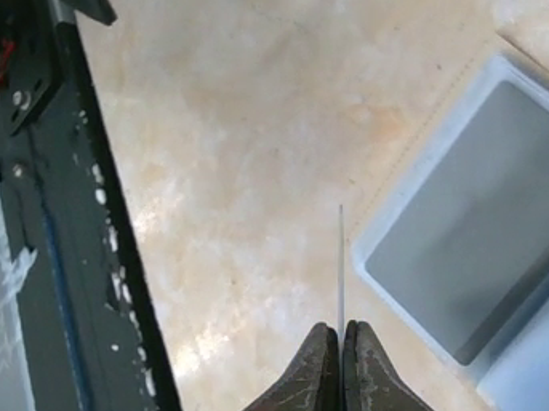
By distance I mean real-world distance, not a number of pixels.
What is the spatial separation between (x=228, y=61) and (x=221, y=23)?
2.4cm

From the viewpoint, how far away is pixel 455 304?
235 millimetres

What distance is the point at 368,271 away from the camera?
0.26 metres

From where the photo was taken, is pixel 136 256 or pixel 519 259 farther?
pixel 136 256

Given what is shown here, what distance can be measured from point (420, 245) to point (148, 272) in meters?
0.20

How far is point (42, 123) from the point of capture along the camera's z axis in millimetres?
513

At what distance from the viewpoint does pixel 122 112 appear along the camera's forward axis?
0.44m

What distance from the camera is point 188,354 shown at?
36.8cm

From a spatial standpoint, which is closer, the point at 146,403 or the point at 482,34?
the point at 482,34

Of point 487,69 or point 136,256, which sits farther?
point 136,256

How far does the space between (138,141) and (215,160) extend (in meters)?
0.08

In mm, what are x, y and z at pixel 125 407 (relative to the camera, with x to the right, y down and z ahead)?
(-83, 114, 398)

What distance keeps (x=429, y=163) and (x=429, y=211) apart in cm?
1.7

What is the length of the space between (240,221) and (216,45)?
0.10 m

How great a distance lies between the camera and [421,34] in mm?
282

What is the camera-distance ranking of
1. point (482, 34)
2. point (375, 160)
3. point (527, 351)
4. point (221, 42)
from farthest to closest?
point (221, 42), point (375, 160), point (482, 34), point (527, 351)

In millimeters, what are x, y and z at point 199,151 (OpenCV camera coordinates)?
(-39, -29, 382)

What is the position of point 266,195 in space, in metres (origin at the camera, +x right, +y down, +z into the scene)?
(-0.003, -0.004, 0.338)

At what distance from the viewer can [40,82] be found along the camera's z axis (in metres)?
0.51

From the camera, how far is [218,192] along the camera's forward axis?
0.36m

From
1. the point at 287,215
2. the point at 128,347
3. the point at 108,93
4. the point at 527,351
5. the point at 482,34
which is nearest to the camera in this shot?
the point at 527,351

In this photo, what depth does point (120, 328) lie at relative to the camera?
0.41 meters
